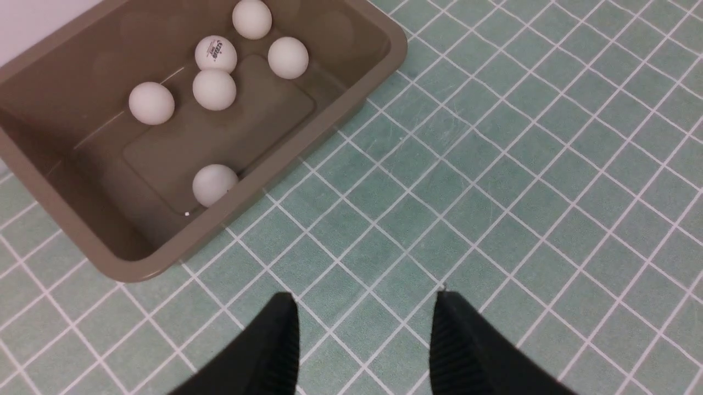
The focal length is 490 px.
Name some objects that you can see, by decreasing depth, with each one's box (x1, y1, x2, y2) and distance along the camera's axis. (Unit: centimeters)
white ball: [232, 0, 272, 40], 49.2 cm
white ball: [267, 37, 309, 80], 47.3 cm
white ball: [195, 36, 237, 73], 47.0 cm
white ball: [193, 69, 237, 111], 45.6 cm
white ball: [129, 82, 175, 126], 45.1 cm
brown plastic bin: [0, 0, 406, 282], 45.0 cm
white ball: [192, 164, 238, 207], 41.8 cm

